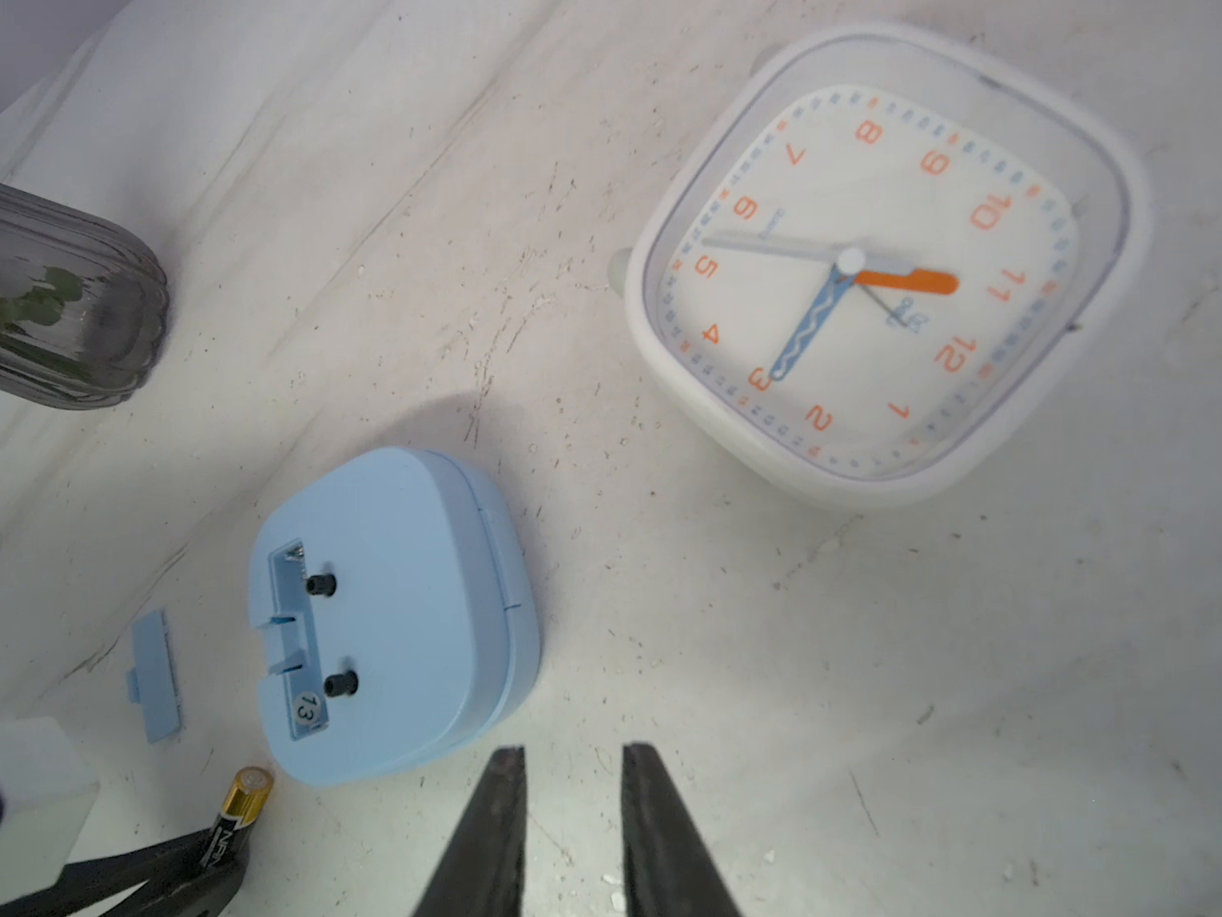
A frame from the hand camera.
How wide is the white alarm clock, so I know how far to open the claw (cm)?
Answer:
I'd put it at 8.8 centimetres.
